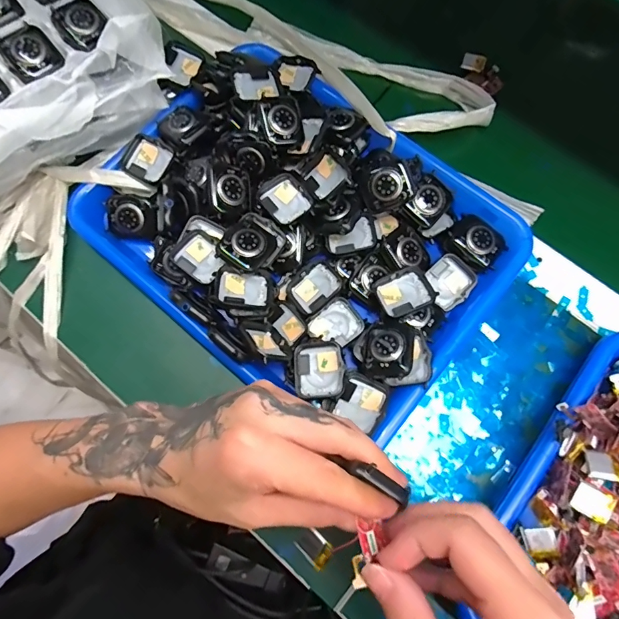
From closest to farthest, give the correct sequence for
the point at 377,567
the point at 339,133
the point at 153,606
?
the point at 377,567 < the point at 153,606 < the point at 339,133

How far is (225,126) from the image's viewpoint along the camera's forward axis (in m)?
0.383

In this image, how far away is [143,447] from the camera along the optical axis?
0.235 m

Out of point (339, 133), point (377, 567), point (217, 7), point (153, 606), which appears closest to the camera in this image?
point (377, 567)

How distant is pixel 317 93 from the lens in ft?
1.246

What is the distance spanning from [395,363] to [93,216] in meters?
0.285

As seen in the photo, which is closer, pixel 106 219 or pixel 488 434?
pixel 488 434

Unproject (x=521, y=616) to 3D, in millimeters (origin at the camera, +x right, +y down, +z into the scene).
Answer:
(81, 117, 163)

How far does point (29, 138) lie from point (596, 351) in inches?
18.28

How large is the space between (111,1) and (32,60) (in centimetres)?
7.9

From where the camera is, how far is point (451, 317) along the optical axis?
35.0cm

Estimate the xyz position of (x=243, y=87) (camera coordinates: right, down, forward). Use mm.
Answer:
(-57, -194, 371)

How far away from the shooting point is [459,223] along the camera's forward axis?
14.16 inches

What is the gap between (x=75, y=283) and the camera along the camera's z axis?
15.27 inches

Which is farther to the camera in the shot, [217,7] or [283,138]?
[217,7]

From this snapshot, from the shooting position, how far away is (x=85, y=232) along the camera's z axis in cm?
37.4

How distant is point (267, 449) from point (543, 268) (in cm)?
30.2

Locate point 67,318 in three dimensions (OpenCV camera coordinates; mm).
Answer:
(-222, 8, 390)

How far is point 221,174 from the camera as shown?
344 mm

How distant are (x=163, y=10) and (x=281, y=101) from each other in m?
0.198

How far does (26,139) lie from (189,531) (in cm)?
37.5

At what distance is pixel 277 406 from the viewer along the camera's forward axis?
0.698ft
